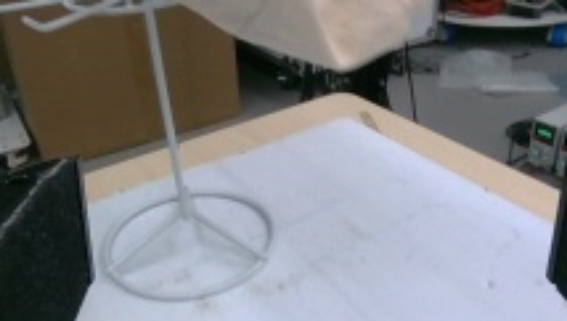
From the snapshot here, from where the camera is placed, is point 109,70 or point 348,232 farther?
point 109,70

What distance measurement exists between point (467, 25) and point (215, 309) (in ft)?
9.400

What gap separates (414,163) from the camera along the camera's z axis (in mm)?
553

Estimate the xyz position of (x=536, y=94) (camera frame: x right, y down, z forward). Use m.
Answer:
(1.007, -0.264, 2.336)

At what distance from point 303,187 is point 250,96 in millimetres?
1971

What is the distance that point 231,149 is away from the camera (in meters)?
0.640

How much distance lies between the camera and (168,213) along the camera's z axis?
501mm

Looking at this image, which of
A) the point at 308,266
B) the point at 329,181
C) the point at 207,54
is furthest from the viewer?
the point at 207,54

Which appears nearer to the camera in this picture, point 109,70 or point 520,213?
point 520,213

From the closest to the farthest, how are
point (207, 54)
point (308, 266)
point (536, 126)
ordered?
point (308, 266) < point (536, 126) < point (207, 54)

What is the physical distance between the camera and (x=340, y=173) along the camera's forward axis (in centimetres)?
54.1

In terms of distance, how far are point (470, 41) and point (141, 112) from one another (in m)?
1.740

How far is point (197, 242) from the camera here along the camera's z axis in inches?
18.06

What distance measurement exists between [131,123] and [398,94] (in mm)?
1102

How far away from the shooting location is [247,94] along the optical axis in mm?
2511

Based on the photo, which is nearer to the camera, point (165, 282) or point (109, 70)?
point (165, 282)

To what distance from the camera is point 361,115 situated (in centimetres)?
69.6

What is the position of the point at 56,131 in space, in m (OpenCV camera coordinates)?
(-0.752, -0.097, 1.879)

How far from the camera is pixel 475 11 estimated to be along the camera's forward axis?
112.11 inches

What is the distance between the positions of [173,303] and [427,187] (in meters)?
0.247

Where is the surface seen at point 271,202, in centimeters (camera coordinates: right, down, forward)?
(-1.1, 3.7, 50.5)

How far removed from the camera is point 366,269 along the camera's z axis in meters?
0.422

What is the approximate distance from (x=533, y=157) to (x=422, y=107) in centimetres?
56.9
